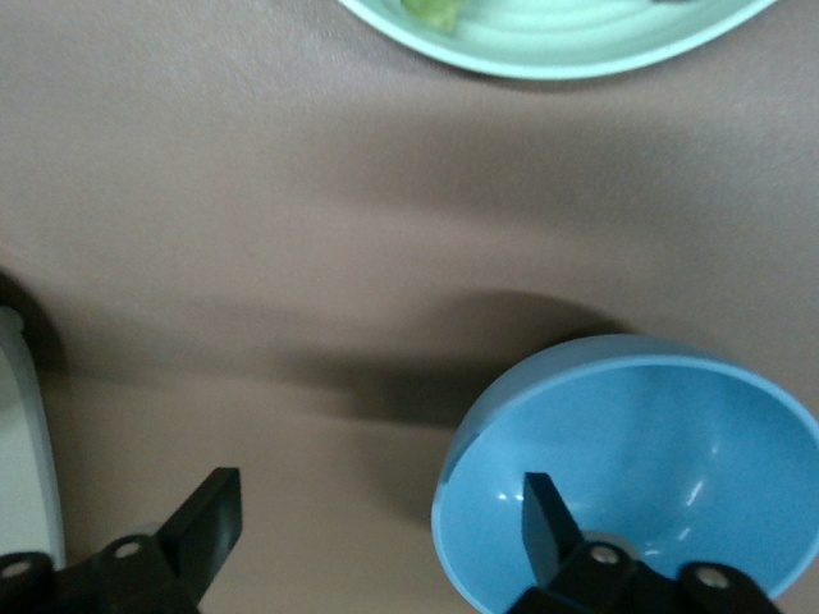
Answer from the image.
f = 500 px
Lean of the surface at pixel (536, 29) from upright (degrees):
70°
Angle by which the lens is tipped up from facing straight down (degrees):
23°
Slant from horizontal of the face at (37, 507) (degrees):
87°
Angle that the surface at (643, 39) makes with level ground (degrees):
56°
